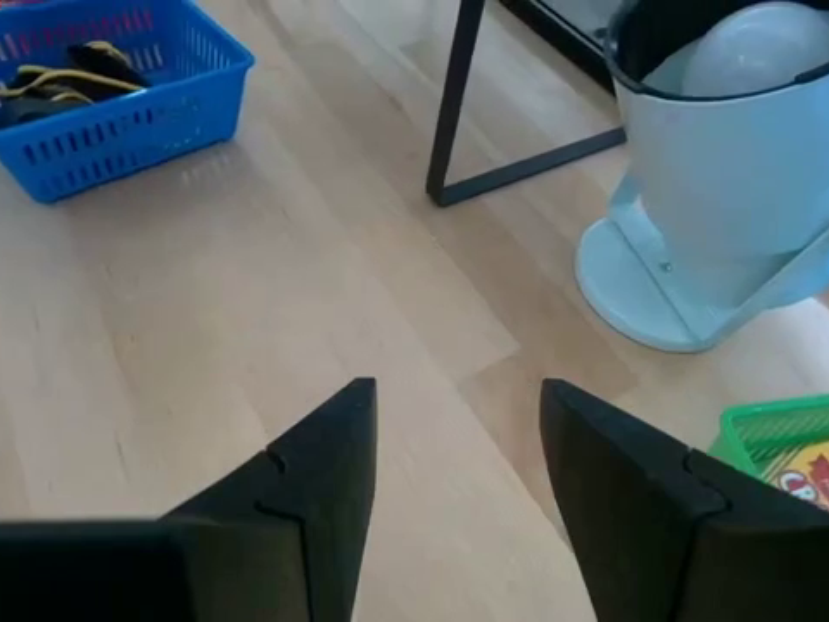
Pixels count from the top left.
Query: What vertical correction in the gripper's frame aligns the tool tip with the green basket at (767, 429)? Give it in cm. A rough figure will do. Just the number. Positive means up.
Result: -8
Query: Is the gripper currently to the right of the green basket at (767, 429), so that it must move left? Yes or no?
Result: no
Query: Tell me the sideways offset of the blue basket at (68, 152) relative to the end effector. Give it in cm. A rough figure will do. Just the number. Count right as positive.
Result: -20
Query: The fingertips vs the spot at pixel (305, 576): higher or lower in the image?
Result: higher
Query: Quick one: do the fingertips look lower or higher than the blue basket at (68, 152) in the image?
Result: lower
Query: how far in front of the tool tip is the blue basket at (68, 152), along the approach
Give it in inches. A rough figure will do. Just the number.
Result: 8
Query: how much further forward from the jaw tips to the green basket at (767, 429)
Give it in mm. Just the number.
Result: 117
